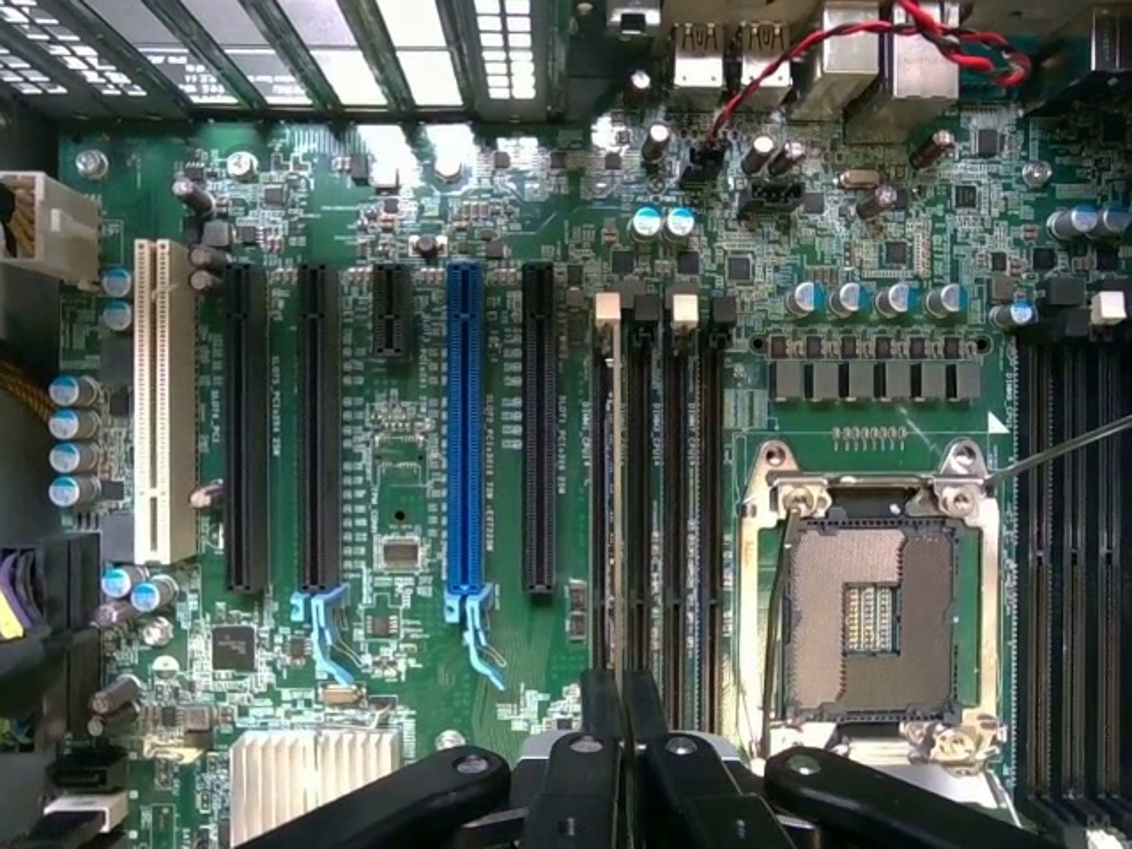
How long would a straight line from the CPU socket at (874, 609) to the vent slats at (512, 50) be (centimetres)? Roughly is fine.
Around 18 centimetres.

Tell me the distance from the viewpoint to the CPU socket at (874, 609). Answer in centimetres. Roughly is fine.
Approximately 20 centimetres.

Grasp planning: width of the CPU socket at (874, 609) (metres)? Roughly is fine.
0.05 metres

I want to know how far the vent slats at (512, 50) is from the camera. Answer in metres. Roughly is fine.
The camera is 0.16 metres from the vent slats at (512, 50).

